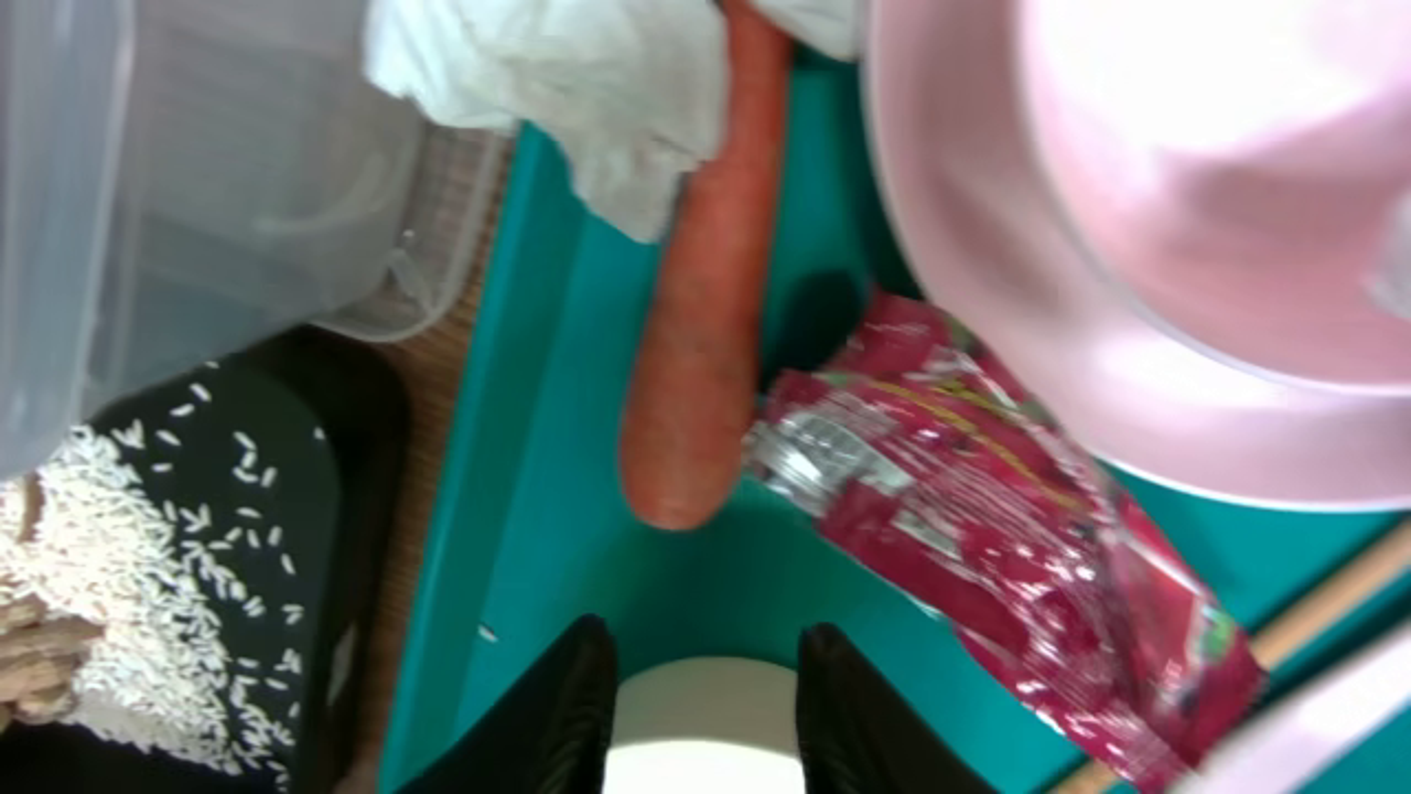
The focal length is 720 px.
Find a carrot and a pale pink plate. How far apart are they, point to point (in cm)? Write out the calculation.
Carrot: pixel (688, 415), depth ≈ 15.5 cm
Pale pink plate: pixel (1237, 437), depth ≈ 15.3 cm
Offset across the image ≈ 11.9 cm
Depth offset = 15.5 - 15.3 = 0.2 cm
Total distance = sqrt(offset across the image^2 + depth offset^2) = sqrt(11.9^2 + 0.2^2) = 11.9 cm
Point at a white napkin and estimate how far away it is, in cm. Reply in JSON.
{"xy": [596, 67], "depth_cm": 12.8}
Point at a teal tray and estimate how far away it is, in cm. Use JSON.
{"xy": [541, 552], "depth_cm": 20.1}
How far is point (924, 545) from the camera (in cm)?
16.1
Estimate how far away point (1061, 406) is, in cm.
14.8
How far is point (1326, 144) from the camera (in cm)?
14.0
